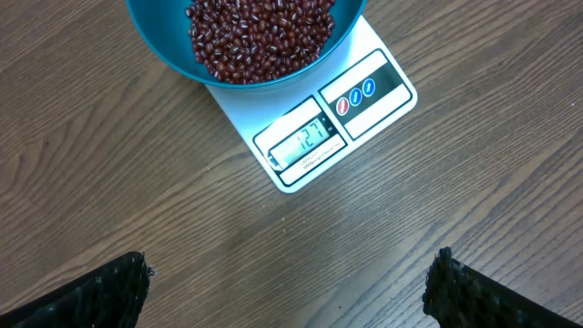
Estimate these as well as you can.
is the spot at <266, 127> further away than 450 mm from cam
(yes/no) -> no
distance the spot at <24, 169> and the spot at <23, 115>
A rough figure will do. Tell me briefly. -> It's about 58 mm.
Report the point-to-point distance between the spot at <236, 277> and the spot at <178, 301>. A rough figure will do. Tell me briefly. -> I get 61 mm.
